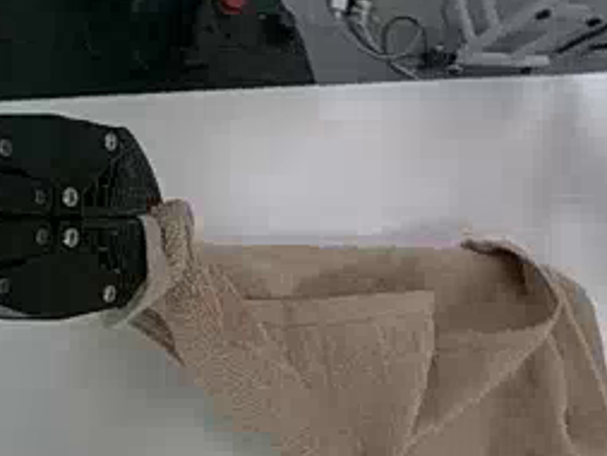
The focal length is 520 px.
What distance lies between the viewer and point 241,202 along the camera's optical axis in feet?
1.119

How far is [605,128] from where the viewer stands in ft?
1.939

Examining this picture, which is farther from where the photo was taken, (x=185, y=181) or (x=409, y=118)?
(x=409, y=118)

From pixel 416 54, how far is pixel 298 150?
4.532 feet

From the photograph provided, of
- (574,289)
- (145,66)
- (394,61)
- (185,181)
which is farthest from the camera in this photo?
(394,61)

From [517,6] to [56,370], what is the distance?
2.182 metres

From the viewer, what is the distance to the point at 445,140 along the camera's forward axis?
44.8 centimetres

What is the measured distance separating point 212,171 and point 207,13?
630 mm

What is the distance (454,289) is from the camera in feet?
1.303

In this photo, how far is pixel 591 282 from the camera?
516mm

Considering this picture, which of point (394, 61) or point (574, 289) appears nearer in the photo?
point (574, 289)

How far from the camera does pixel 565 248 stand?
1.655 ft

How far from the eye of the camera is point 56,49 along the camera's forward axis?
2.468 ft

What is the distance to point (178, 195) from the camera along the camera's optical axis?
32.1 cm

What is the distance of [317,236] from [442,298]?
4.35 inches

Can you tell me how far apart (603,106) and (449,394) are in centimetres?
44.8

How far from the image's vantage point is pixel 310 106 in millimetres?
384

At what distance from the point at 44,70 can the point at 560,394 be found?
74.6cm

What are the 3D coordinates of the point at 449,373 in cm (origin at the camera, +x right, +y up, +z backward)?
(9.8, -9.7, -34.5)

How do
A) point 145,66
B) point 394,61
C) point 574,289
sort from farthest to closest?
point 394,61, point 145,66, point 574,289

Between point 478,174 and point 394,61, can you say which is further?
point 394,61

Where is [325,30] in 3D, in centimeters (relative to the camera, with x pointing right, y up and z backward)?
(6.2, 55.5, -144.2)

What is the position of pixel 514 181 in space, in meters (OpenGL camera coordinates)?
(0.203, 0.045, -0.486)
